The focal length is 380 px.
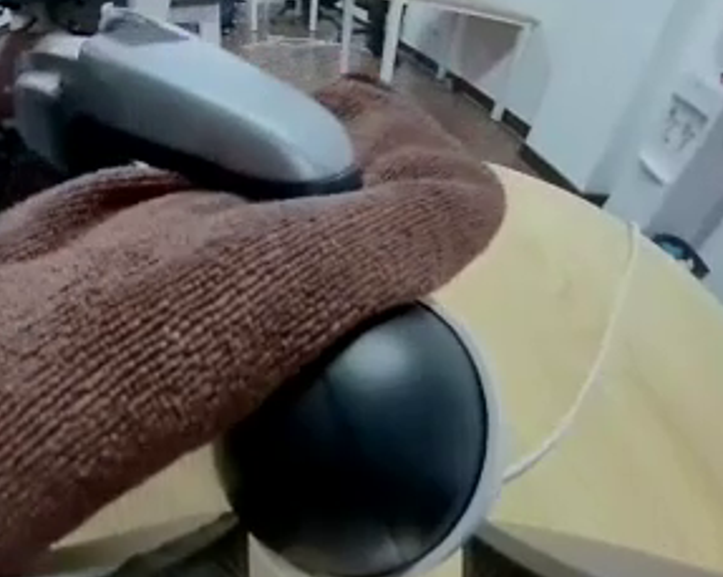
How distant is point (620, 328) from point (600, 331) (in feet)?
0.072

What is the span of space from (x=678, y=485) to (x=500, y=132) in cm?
261.0

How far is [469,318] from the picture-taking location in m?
0.235

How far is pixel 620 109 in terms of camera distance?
1438 millimetres

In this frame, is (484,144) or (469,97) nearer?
(484,144)

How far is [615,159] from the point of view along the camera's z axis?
5.191ft

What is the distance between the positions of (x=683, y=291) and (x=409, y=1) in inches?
86.33

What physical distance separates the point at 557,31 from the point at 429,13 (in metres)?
1.687

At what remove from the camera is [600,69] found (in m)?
1.496

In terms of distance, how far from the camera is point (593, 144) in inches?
63.51

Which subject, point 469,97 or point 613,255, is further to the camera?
point 469,97

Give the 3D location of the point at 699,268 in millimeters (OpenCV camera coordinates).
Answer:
(1229, -107, 1143)

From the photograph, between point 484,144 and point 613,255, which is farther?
point 484,144

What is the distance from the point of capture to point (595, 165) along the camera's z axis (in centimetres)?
161.2

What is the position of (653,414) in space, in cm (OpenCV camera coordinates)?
(18.6, 7.4, 19.8)

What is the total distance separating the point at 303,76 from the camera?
8.703 feet

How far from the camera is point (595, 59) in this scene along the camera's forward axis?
1513mm
